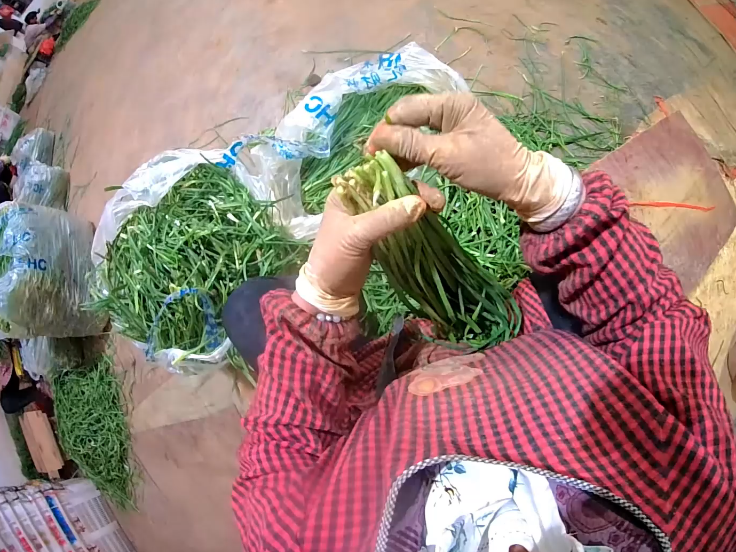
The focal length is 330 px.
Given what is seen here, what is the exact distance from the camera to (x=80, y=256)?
3.134ft

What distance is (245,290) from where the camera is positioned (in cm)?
47.6

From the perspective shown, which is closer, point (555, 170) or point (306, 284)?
point (555, 170)

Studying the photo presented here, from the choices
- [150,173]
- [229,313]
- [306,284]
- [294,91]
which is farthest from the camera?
[294,91]

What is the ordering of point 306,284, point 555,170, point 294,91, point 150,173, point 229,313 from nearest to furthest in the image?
point 555,170 < point 306,284 < point 229,313 < point 150,173 < point 294,91

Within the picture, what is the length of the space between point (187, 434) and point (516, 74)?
65.77 inches

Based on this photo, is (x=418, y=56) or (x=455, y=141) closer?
(x=455, y=141)

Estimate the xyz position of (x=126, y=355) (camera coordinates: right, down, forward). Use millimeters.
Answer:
(-986, 337, 1047)

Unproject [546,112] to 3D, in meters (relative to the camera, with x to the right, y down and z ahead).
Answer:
(0.543, -0.487, 0.791)

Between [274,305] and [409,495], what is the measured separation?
190mm

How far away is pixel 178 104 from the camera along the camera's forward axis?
1126mm

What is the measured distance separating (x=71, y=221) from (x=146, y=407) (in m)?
0.873

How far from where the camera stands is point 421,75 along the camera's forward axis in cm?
70.1

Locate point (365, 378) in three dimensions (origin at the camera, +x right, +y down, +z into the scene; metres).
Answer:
(-0.003, 0.151, 0.465)

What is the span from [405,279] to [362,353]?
214mm

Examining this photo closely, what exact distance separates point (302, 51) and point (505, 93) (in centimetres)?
74.3

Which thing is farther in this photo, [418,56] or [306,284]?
[418,56]

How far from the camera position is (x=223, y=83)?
1068 millimetres

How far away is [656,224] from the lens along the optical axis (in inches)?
17.44

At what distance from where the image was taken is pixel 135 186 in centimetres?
52.0

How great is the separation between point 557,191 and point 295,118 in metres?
0.658

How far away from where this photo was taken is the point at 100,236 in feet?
1.916

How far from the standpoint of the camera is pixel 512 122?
780 millimetres
